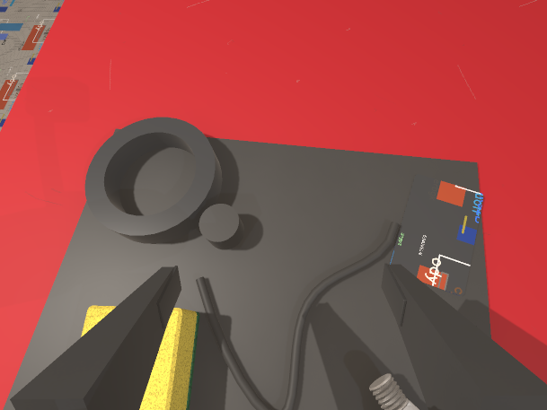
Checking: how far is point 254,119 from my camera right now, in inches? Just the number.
12.0
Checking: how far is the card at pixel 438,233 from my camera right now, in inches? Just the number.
9.7
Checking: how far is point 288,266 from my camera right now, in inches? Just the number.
9.8
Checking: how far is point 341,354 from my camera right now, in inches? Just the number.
8.8
